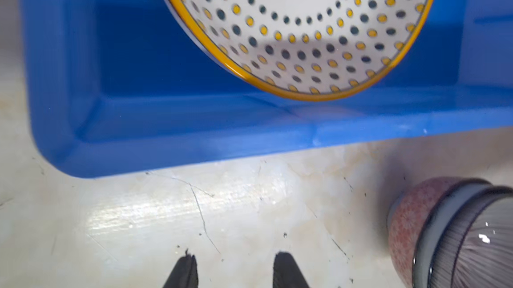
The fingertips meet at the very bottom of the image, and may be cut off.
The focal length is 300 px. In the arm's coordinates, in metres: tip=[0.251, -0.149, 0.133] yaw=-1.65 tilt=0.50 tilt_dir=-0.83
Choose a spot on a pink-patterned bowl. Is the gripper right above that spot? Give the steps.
Pink-patterned bowl: pixel (407, 224)
Spot straight below the gripper: (166, 163)
Offset right in the image ≈ 0.196 m
Offset up in the image ≈ -0.062 m
Image right, in the arm's axes = (cos(yaw), sin(yaw)) = (cos(-1.65), sin(-1.65)) = (-0.079, -0.997)
Image up, in the arm's axes = (-sin(yaw), cos(yaw)) = (0.997, -0.079)
Move = offset right × image right + offset up × image up = 0.196 × (-0.079, -0.997) + (-0.062) × (0.997, -0.079) = (-0.077, -0.191) m
Goal = tip + move = (0.251, -0.149) + (-0.077, -0.191) = (0.174, -0.340) m
Distance to move = √((-0.077)² + (-0.191)²) = 0.206 m
Lined up (within 0.02 m)? 0.206 ≥ 0.02, so no
